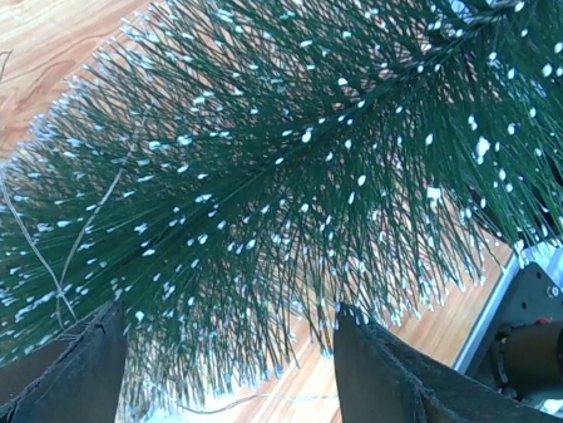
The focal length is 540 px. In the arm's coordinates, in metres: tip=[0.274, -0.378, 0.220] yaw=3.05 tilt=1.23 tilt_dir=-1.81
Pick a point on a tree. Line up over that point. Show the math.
Tree: pixel (361, 103)
Where the gripper would land: (96, 371)
Error right in the picture ≈ 0.021 m
Error up in the picture ≈ 0.049 m
Picture right, in the arm's axes = (cos(yaw), sin(yaw)) = (cos(3.05), sin(3.05)) = (-0.996, 0.091)
Picture up, in the arm's axes = (-sin(yaw), cos(yaw)) = (-0.091, -0.996)
Move = error right × picture right + error up × picture up = 0.021 × (-0.996, 0.091) + 0.049 × (-0.091, -0.996) = (-0.025, -0.047) m
New position = tip + move = (0.274, -0.378) + (-0.025, -0.047) = (0.249, -0.425) m
Distance to move = √((-0.025)² + (-0.047)²) = 0.053 m
Lined up already (within 0.02 m)? 0.053 ≥ 0.02, so no
